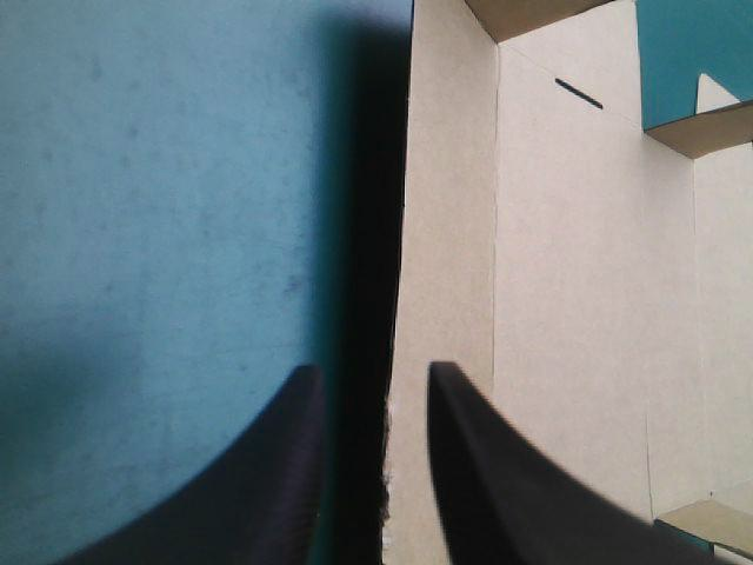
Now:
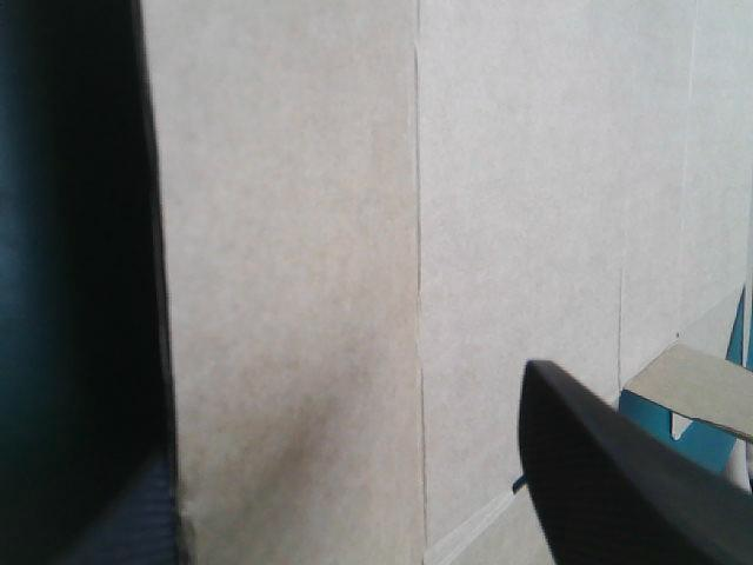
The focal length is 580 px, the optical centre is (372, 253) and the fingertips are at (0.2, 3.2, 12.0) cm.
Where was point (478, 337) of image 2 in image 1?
[530, 422]
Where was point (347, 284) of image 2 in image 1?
[455, 345]
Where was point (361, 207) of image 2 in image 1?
[464, 310]
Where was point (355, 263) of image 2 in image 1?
[460, 337]
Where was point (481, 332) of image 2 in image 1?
[532, 420]
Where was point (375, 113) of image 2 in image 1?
[473, 269]
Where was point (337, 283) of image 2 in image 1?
[451, 341]
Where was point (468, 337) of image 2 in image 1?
[524, 419]
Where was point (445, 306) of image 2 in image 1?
[508, 393]
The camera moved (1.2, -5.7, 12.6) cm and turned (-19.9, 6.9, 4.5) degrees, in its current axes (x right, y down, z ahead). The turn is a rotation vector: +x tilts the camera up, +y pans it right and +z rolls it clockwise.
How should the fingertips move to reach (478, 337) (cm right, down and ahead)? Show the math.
Match in image 1: (530, 422)
Lens distortion: small
Without the rotation = (530, 422) rotated by (19.9, -6.9, -4.5) degrees = (457, 205)
Shift in y = 205 - 337 = -132 px
Pixels from centre = 205 - 253 = -48 px
Depth = (focal length * move down - pixels from centre * move ahead) / shift = (580 * (-5.7) - (-48) * 12.6) / (-132) = (-3306 - (-604.8)) / (-132) = -2701.2 / (-132) = 20.5 cm
Right of the camera = (x - centre x) * depth / focal length = (478 - 372) * 20.5 / 580 = 3.7 cm
Down from the camera = (y - centre y) * depth / focal length = (337 - 253) * 20.5 / 580 = 3.0 cm
From the fingertips = (right, down, depth) - fingertips = (3.7, 3.0, 20.5) - (0.2, 3.2, 12.0) = (3.5, -0.2, 8.5) cm
Is that point where the fingertips would close? no
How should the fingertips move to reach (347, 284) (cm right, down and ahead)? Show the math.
Match in image 1: (455, 345)
Lens distortion: small
Without the rotation = (455, 345) rotated by (19.9, -6.9, -4.5) degrees = (383, 137)
Shift in y = 137 - 284 = -147 px
Pixels from centre = 137 - 253 = -116 px
Depth = (focal length * move down - pixels from centre * move ahead) / shift = (580 * (-5.7) - (-116) * 12.6) / (-147) = (-3306 - (-1461.6)) / (-147) = -1844.4 / (-147) = 12.5 cm
Right of the camera = (x - centre x) * depth / focal length = (347 - 372) * 12.5 / 580 = -0.5 cm
Down from the camera = (y - centre y) * depth / focal length = (284 - 253) * 12.5 / 580 = 0.7 cm
From the fingertips = (right, down, depth) - fingertips = (-0.5, 0.7, 12.5) - (0.2, 3.2, 12.0) = (-0.7, -2.5, 0.5) cm
Is that point where the fingertips would close? no
